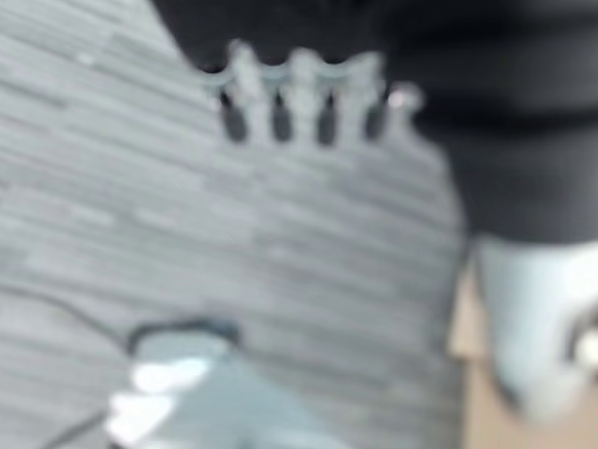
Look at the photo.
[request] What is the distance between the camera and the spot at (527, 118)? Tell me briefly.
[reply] 7.8 centimeters from the camera.
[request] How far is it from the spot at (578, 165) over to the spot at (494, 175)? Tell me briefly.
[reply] Just about 1.9 centimeters.
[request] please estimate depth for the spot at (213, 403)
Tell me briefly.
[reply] Depth: 23.6 centimeters.
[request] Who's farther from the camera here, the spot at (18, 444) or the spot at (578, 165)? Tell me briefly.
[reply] That would be the spot at (18, 444).
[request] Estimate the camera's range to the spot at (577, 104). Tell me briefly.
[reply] I'd say 7.5 centimeters.
